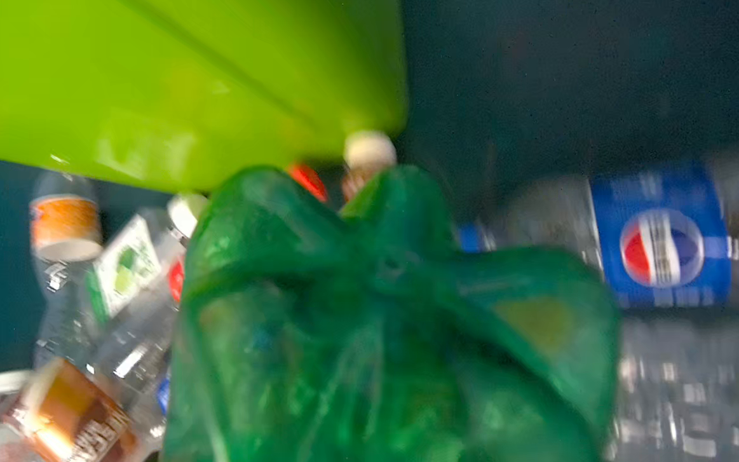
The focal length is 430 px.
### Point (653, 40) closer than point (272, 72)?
No.

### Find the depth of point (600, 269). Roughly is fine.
21 cm.

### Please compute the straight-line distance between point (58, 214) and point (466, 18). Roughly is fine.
39 cm.

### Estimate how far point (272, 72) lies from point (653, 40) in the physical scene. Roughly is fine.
21 cm.

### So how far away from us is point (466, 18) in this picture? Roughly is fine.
30 cm.

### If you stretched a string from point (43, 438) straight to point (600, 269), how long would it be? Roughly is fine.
36 cm.

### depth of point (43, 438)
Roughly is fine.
27 cm.

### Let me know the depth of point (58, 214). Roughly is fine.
37 cm.

